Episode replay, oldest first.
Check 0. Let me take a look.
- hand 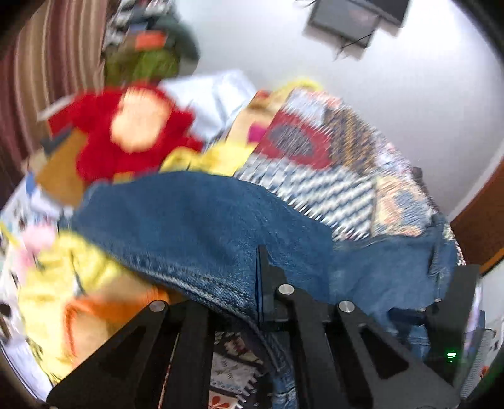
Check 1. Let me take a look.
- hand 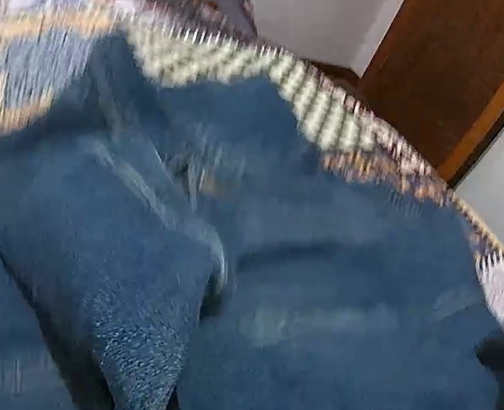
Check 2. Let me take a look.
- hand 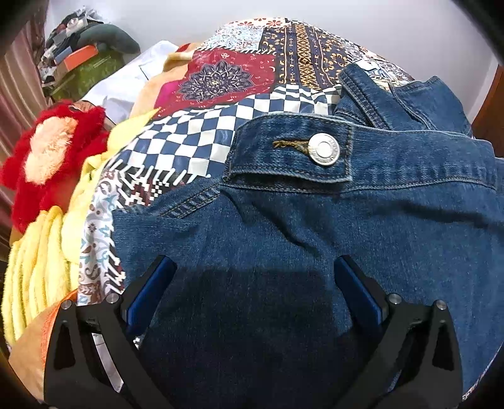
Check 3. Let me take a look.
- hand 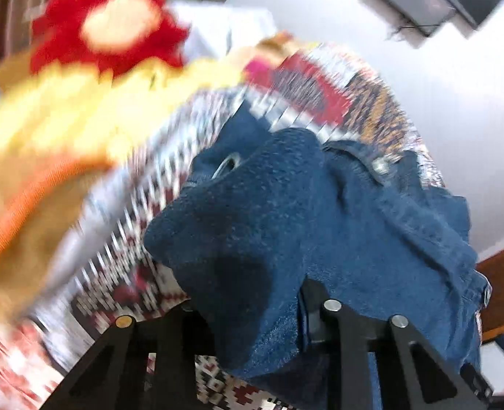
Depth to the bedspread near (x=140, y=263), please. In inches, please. 5.6 inches
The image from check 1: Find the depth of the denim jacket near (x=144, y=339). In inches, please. 5.0 inches
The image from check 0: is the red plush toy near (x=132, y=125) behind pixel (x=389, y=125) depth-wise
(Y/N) N
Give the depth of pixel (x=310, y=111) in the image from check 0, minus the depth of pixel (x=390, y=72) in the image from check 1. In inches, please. -64.0 inches
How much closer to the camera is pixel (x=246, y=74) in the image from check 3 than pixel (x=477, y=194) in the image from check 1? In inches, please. 35.9 inches
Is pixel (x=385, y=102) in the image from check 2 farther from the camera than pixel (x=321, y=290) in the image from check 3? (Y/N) Y
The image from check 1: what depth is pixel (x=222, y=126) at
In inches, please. 11.7 inches
